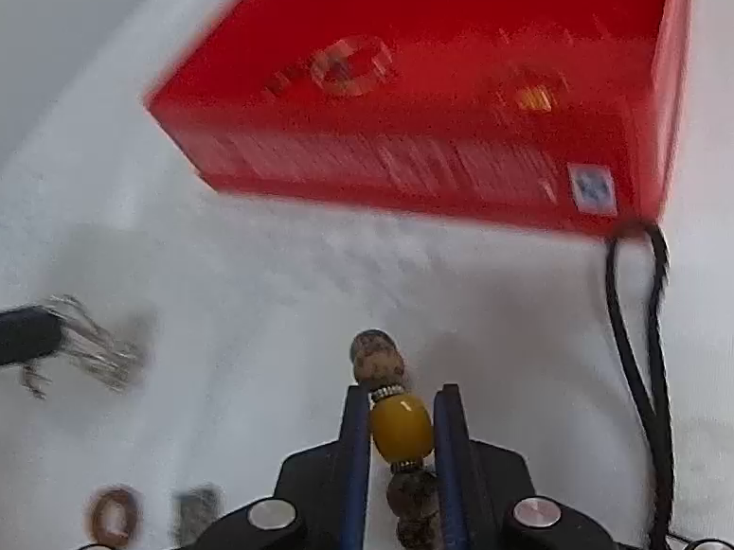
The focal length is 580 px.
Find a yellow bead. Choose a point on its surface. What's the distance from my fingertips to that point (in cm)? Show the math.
Where the fingertips would meet: at (403, 413), depth ≈ 12.9 cm
Yellow bead: at (398, 421), depth ≈ 11.4 cm
Forward = object depth - fingertip depth = 11.4 - 12.9 = -1.5 cm
Right of the fingertips ≈ -0.1 cm
Down from the fingertips ≈ -0.2 cm
Total distance = √(forward² + right² + down²) = √((-1.5)² + (-0.1)² + (-0.2)²) = 1.5 cm
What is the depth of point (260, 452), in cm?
21.7
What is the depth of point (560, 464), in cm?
17.5
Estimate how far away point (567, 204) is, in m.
0.207
